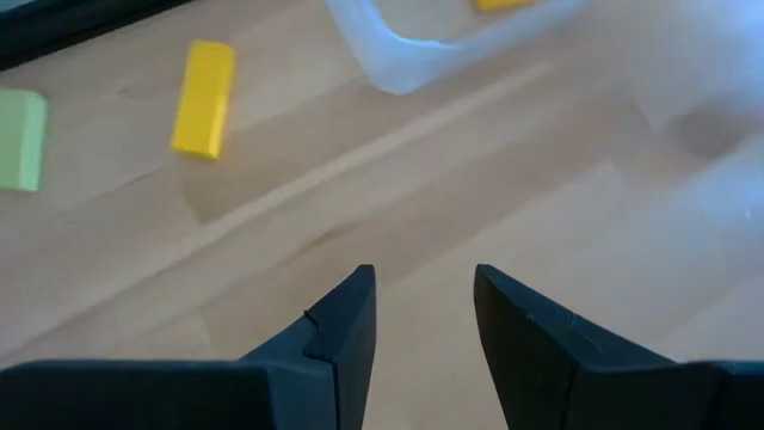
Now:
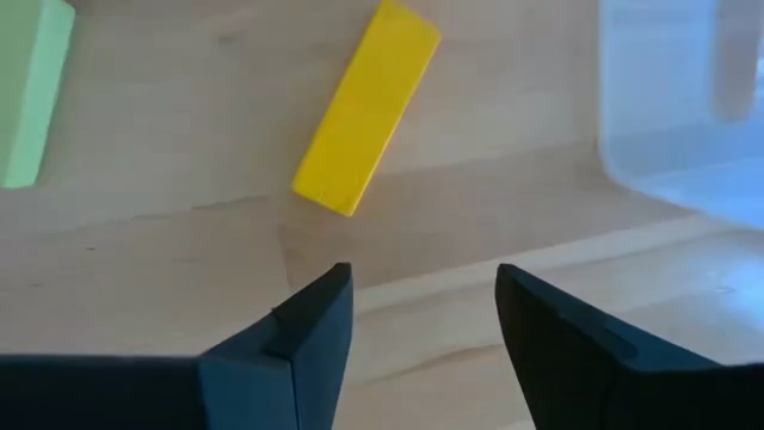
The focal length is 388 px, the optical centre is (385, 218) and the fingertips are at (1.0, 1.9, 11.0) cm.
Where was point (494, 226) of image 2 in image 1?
[319, 142]
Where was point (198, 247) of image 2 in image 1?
[131, 205]
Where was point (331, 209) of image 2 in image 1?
[199, 152]
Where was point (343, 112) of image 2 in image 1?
[188, 99]
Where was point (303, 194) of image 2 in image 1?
[180, 147]
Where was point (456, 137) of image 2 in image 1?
[272, 99]
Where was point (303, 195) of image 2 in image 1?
[180, 148]
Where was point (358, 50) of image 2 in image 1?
[186, 68]
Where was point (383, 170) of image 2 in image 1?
[233, 128]
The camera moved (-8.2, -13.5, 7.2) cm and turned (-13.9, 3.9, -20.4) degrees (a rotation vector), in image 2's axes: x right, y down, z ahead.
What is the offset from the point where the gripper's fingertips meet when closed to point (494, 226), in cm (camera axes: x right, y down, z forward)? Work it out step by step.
Same point in image 1: (319, 142)
Lens distortion: small
Without the rotation = (319, 142) rotated by (13.9, -3.9, 20.4) degrees = (336, 12)
Disparity in y = 12 - 226 = -214 px
Pixels from centre = 12 - 218 = -206 px
Depth = (focal length × move down - pixels from centre × move ahead) / disparity = (388 × (-13.5) - (-206) × 7.2) / (-214) = (-5238 - (-1483.2)) / (-214) = -3754.8 / (-214) = 17.5 cm
Right of the camera = (x - centre x) × depth / focal length = (494 - 385) × 17.5 / 388 = 4.9 cm
Down from the camera = (y - centre y) × depth / focal length = (226 - 218) × 17.5 / 388 = 0.4 cm
From the fingertips = (right, down, depth) - fingertips = (4.9, 0.4, 17.5) - (1.0, 1.9, 11.0) = (3.9, -1.5, 6.5) cm
Between the fingers? no
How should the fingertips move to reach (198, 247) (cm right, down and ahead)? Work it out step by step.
Same point in image 1: (131, 205)
Lens distortion: small
Without the rotation = (131, 205) rotated by (13.9, -3.9, 20.4) degrees = (113, 1)
Disparity in y = 1 - 247 = -246 px
Pixels from centre = 1 - 218 = -217 px
Depth = (focal length × move down - pixels from centre × move ahead) / disparity = (388 × (-13.5) - (-217) × 7.2) / (-246) = (-5238 - (-1562.4)) / (-246) = -3675.6 / (-246) = 14.9 cm
Right of the camera = (x - centre x) × depth / focal length = (198 - 385) × 14.9 / 388 = -7.2 cm
Down from the camera = (y - centre y) × depth / focal length = (247 - 218) × 14.9 / 388 = 1.1 cm
From the fingertips = (right, down, depth) - fingertips = (-7.2, 1.1, 14.9) - (1.0, 1.9, 11.0) = (-8.2, -0.8, 3.9) cm
Between the fingers? no
